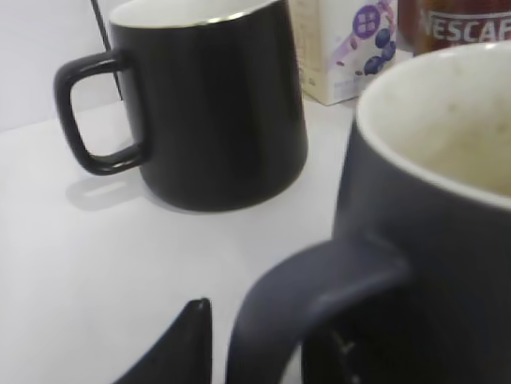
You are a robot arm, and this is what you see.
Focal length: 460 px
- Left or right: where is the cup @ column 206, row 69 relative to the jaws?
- Left
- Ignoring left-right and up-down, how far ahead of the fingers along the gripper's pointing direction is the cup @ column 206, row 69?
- 9.2 cm
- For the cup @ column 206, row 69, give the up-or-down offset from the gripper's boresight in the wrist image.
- Up 5.8 cm
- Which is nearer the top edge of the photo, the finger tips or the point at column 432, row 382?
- The finger tips
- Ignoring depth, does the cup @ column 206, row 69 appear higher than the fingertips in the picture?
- Yes
